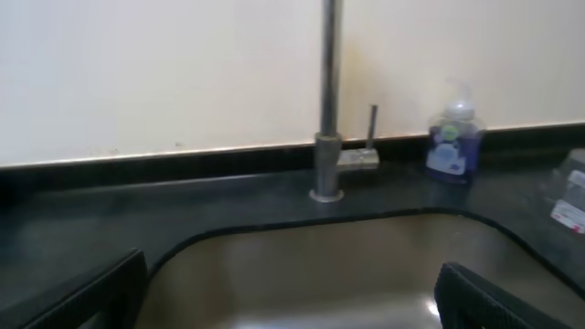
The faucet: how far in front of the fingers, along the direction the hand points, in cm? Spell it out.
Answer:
twenty-nine centimetres
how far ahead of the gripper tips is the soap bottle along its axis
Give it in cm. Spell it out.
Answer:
thirty-four centimetres
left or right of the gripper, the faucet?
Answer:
right
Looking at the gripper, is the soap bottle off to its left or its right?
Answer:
right
